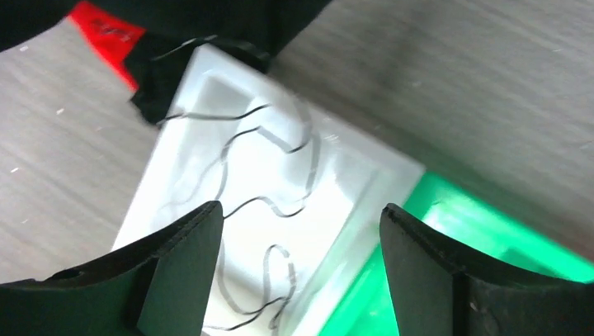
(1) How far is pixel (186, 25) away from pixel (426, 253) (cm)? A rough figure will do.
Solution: Pixel (186, 25) and pixel (426, 253) sit about 19 centimeters from each other.
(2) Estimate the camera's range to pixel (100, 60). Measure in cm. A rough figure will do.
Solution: Looking through the camera, pixel (100, 60) is about 27 centimeters away.
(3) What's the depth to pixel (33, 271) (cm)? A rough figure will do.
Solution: The camera sees pixel (33, 271) at a depth of 33 centimeters.
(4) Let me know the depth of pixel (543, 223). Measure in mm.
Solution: The range from the camera to pixel (543, 223) is 221 millimeters.
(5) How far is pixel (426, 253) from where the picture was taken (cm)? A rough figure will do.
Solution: The camera is separated from pixel (426, 253) by 9 centimeters.
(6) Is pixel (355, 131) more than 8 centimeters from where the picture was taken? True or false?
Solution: True.
